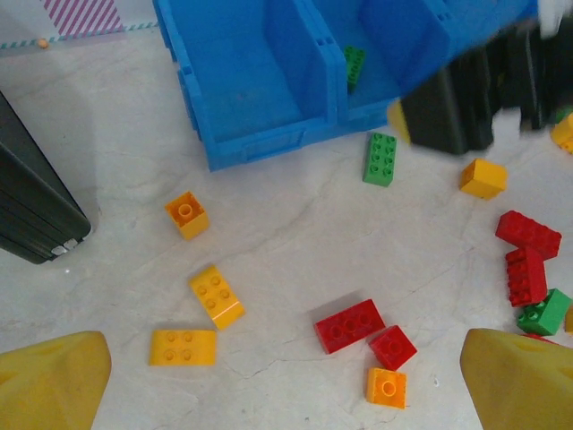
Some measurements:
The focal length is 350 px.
(1) If the picture were gradually cropped from its left side, which of the yellow lego at 216,296 or the green brick at 542,318 would survive longer?
Solution: the green brick
(2) If the yellow lego at 216,296 tows the green brick at 542,318 behind it, which way is the pair heading in the image, right or left?
Solution: left
